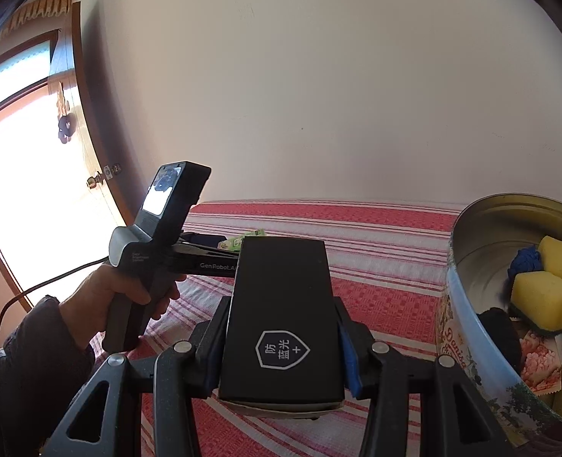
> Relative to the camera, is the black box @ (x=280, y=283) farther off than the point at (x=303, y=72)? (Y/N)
N
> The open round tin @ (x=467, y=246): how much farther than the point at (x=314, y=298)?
Roughly 0.084 meters.
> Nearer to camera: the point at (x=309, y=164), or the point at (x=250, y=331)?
The point at (x=250, y=331) is nearer.
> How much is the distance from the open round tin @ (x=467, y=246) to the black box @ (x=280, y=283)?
approx 0.204 meters
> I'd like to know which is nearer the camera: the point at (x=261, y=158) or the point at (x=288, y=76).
The point at (x=288, y=76) is nearer.
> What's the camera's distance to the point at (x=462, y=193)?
The depth is 0.286 meters.
